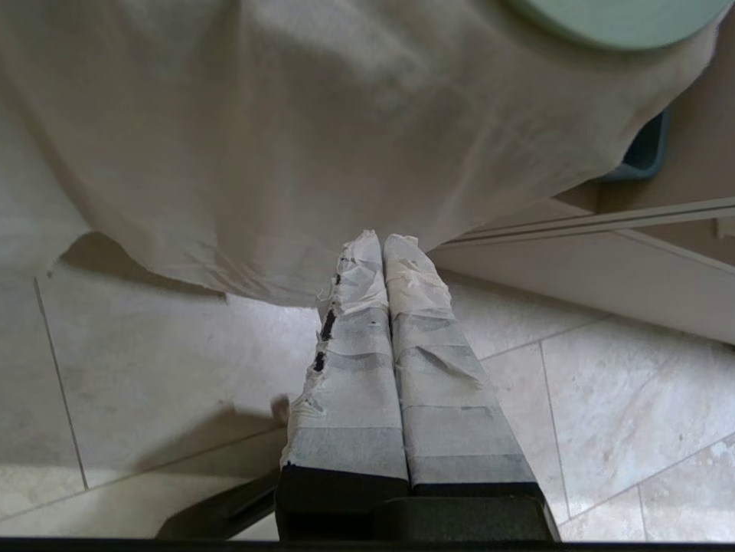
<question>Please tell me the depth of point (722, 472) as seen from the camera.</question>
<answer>The camera's distance to point (722, 472) comes out to 104.2 centimetres.</answer>
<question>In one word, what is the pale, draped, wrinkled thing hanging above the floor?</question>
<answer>Cloth</answer>
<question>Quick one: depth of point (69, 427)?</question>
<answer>Measured from the camera, point (69, 427) is 55.3 centimetres away.</answer>
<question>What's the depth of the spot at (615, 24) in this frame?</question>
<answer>The spot at (615, 24) sits 22.7 centimetres from the camera.</answer>
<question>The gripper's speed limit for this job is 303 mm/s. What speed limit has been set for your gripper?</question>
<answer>The gripper's speed limit is 303 mm/s.</answer>
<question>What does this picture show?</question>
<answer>It shows your two tape-wrapped gripper fingers pointing towards a draped beige cloth, with a pale tiled floor below.</answer>
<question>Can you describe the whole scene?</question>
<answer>Your gripper fingers, wrapped in worn whitish tape, are held close together in front of a hanging beige cloth. A pale green rounded object sits at the top right, and part of a blue-grey object shows at the right behind the cloth. The floor is covered in light stone-like tiles.</answer>
